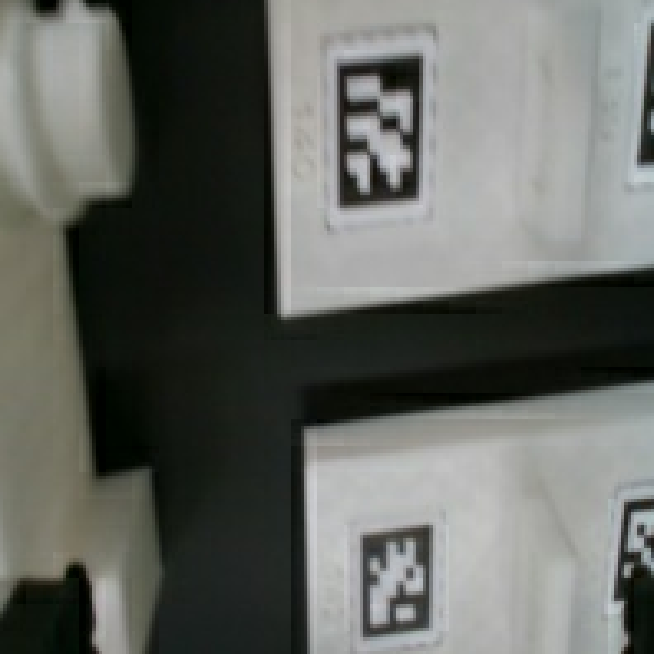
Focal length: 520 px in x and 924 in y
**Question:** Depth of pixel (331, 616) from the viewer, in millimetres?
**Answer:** Estimated at 149 mm.

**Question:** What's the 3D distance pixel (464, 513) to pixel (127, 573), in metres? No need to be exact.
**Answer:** Roughly 0.09 m in a straight line.

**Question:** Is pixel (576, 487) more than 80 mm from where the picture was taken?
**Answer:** Yes.

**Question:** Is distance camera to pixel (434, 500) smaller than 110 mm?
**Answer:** No.

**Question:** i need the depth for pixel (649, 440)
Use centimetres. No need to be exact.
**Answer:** I'd say 15 cm.

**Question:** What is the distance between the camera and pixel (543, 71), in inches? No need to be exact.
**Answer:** Its depth is about 4 in.

